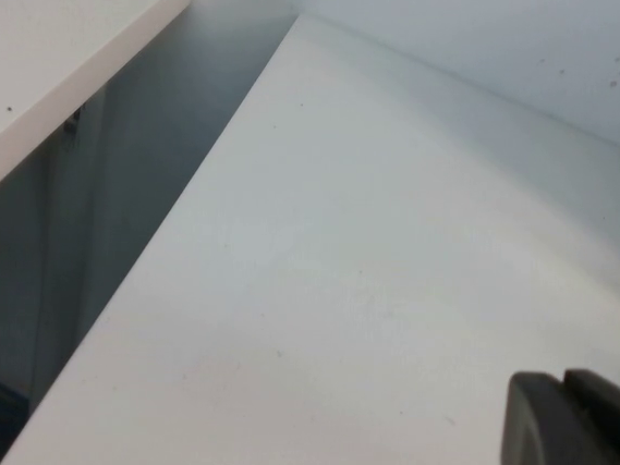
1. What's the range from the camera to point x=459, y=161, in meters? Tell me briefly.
Point x=459, y=161 appears at a camera distance of 0.472 m.
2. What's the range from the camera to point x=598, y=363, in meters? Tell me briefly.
Point x=598, y=363 appears at a camera distance of 0.357 m.
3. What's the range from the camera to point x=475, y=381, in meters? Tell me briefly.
Point x=475, y=381 appears at a camera distance of 0.314 m.
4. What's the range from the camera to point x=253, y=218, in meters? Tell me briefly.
Point x=253, y=218 appears at a camera distance of 0.346 m.
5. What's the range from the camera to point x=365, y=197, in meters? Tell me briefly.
Point x=365, y=197 appears at a camera distance of 0.398 m.
